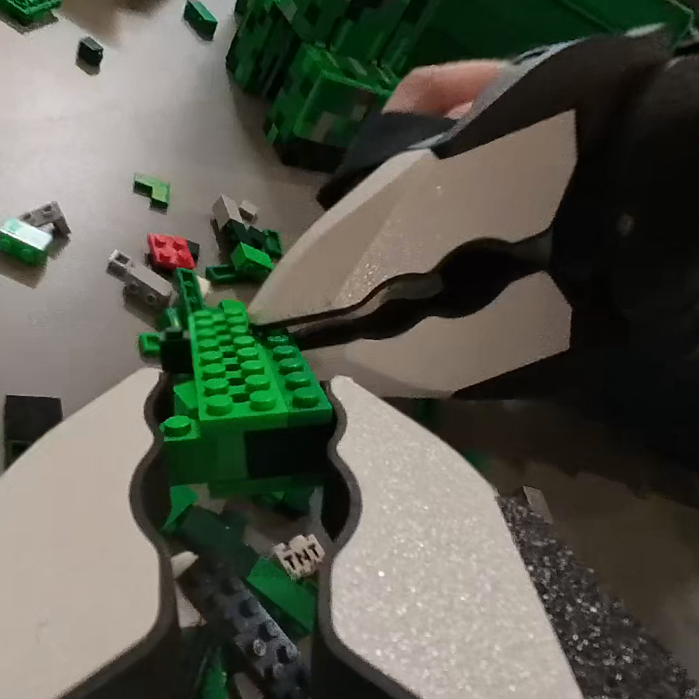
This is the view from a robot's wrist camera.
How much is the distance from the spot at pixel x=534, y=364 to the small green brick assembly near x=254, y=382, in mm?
98 mm.
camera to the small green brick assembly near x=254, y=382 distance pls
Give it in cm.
11.9 cm.
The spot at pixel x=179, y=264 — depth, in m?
0.244 m.
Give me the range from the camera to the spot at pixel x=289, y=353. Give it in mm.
134 mm.
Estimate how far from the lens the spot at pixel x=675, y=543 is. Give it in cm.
30.8 cm.
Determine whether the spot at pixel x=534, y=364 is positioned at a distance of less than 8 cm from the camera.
No.
